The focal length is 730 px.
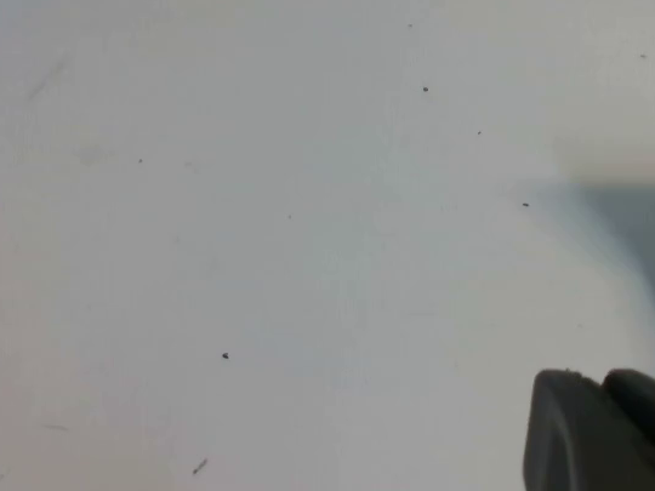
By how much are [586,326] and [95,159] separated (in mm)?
240

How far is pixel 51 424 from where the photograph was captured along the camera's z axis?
0.263 meters

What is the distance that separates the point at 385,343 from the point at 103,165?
173mm

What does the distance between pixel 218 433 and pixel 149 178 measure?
144mm

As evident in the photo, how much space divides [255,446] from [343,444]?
0.101 ft

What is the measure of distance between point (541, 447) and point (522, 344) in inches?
6.73

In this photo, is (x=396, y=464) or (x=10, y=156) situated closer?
(x=396, y=464)

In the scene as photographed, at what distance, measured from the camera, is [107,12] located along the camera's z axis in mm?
465

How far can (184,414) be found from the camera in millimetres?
263

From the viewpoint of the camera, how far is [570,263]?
0.977ft

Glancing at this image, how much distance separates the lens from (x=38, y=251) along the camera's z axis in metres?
0.320

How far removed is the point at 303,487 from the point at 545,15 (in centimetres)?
32.6

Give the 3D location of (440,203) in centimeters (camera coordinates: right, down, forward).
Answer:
(5.0, -1.9, 32.7)

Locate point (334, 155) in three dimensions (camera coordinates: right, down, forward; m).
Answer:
(0.003, -0.044, 0.358)

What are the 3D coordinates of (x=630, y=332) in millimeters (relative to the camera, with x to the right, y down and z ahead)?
(111, 32, 273)

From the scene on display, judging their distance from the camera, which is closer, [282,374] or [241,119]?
[282,374]

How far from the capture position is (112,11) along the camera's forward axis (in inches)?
18.34

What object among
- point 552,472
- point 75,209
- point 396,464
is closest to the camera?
point 552,472

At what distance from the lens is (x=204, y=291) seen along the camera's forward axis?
299mm

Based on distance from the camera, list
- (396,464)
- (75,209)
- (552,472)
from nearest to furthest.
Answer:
(552,472) → (396,464) → (75,209)

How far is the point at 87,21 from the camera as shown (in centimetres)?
45.9

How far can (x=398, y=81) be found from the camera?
400 millimetres

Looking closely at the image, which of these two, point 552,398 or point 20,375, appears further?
point 20,375
